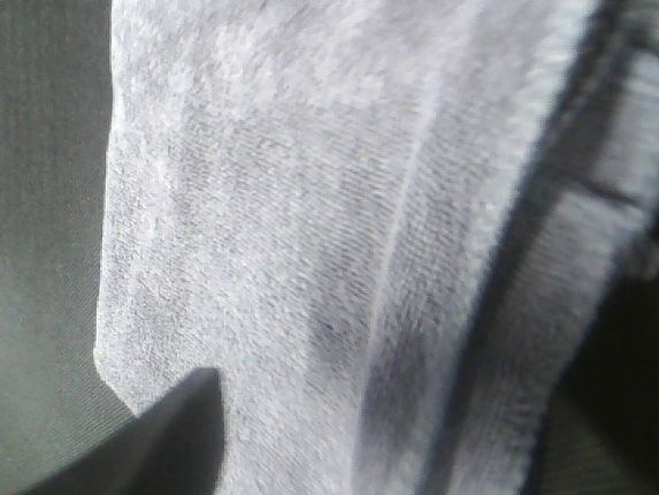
To line the gripper up with the pale grey cloth at (320, 160), it needs to move 1.0 centimetres left.
Relative to where the jaws point in the wrist view, the pale grey cloth at (320, 160) is 4.6 centimetres up.
Projected onto the approach axis, the distance from the fingertips to the pale grey cloth at (320, 160) comes to 2.8 centimetres.
